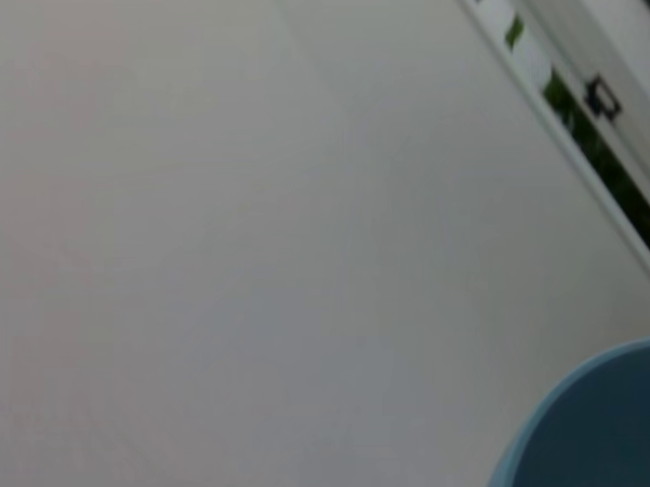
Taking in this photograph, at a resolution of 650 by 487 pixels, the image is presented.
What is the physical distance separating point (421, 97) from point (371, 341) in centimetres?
32.6

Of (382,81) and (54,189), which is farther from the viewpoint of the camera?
(382,81)

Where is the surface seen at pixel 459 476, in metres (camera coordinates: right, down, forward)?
(0.110, 0.192, 0.545)

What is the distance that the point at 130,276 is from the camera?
0.480 metres

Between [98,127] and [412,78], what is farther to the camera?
[412,78]

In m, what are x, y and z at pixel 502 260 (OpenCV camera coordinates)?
(0.183, 0.018, 0.684)

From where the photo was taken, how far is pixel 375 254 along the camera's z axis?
604mm

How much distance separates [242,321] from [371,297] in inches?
5.00

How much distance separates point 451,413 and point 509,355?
105mm

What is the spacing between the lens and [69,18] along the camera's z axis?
57.8 cm

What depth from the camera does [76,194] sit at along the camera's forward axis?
491mm

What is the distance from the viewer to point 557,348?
0.668m

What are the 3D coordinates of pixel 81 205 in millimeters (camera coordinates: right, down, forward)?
(-180, -28, 489)

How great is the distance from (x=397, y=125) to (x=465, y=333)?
0.235 metres

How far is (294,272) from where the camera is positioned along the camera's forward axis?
550 mm

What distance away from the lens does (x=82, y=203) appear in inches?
19.29

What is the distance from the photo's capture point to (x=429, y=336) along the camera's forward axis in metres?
0.590

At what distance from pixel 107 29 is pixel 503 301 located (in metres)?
0.453

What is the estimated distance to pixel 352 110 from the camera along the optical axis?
2.248 feet

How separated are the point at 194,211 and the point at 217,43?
199 millimetres
